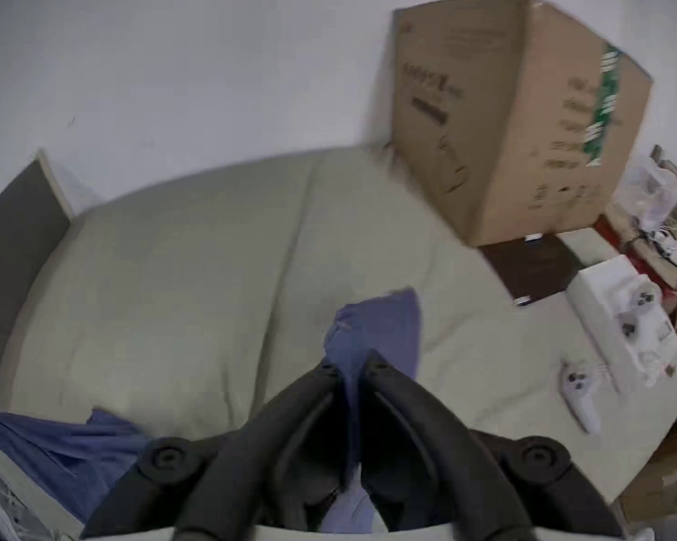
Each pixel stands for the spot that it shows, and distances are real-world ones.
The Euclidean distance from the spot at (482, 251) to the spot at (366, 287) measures 10.6 inches.
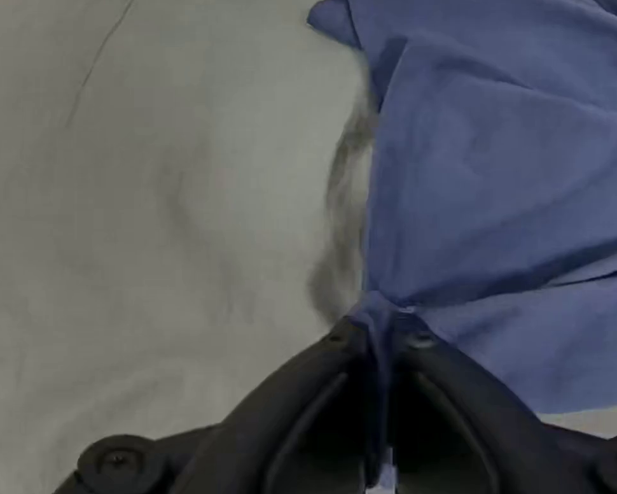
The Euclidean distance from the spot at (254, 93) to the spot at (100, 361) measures 5.9 inches.
